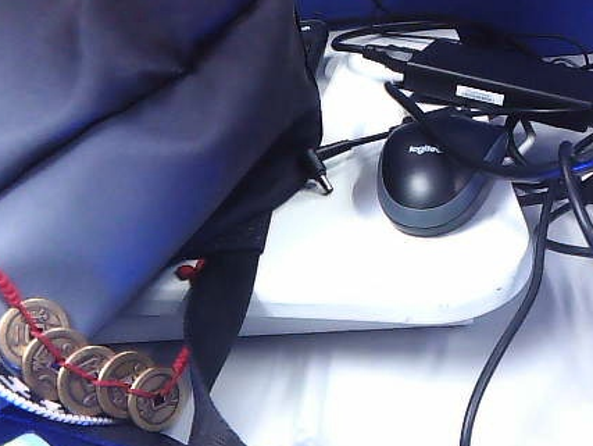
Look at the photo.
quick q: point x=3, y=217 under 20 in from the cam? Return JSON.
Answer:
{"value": true}
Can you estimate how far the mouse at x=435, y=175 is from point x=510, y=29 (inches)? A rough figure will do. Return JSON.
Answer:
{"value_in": 15}
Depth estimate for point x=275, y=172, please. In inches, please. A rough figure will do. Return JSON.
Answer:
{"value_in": 14}
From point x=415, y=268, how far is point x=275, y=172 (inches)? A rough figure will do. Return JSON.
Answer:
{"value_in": 4}
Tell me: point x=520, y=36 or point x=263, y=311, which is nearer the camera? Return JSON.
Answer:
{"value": "point x=263, y=311"}
